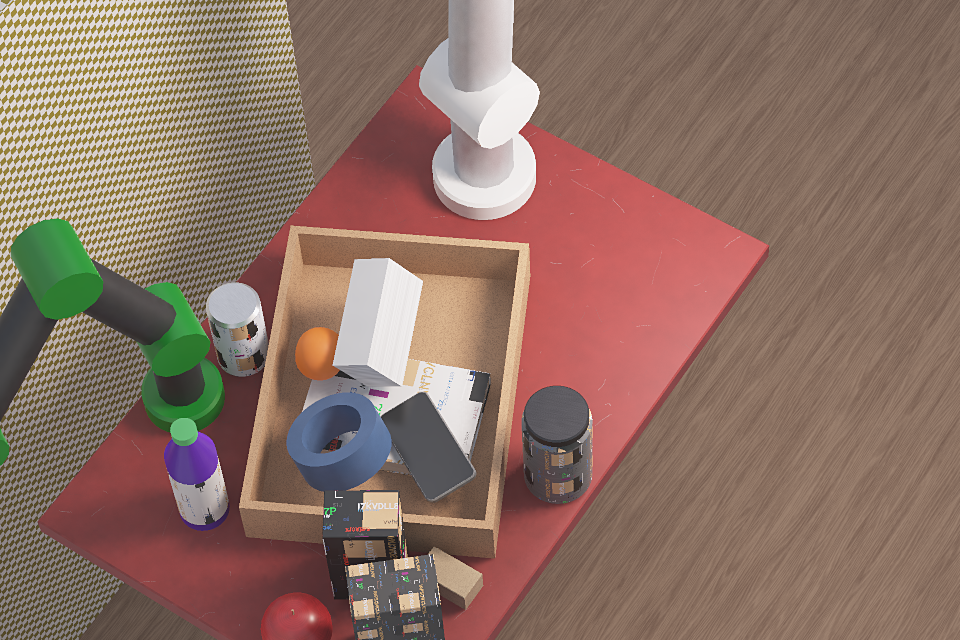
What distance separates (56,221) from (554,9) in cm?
188.0

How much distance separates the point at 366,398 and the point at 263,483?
0.568 feet

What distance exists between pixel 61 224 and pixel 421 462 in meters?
0.533

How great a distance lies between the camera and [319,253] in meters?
3.332

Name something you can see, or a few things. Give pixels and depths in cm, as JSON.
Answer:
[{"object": "block", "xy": [378, 322], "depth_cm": 316.0}, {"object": "phone", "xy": [428, 447], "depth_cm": 315.7}]

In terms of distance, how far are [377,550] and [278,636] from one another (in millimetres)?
152

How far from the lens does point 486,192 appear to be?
3369mm

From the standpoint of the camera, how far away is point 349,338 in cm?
316.8

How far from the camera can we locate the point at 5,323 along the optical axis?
293.3 centimetres

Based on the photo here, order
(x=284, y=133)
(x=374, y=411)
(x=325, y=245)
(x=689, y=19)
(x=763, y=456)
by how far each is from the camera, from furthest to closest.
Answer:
(x=689, y=19)
(x=763, y=456)
(x=284, y=133)
(x=325, y=245)
(x=374, y=411)

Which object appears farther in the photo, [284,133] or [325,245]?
[284,133]

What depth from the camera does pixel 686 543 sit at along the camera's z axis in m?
4.081

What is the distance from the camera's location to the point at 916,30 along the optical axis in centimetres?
458.9

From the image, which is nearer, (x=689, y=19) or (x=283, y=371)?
(x=283, y=371)

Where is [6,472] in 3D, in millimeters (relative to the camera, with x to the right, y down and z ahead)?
(-639, 206, 3564)

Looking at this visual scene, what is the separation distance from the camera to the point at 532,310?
3314 mm

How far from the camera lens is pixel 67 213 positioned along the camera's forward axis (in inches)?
132.73

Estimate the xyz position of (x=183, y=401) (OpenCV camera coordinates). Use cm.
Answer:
(-36.0, 9.9, 320.9)
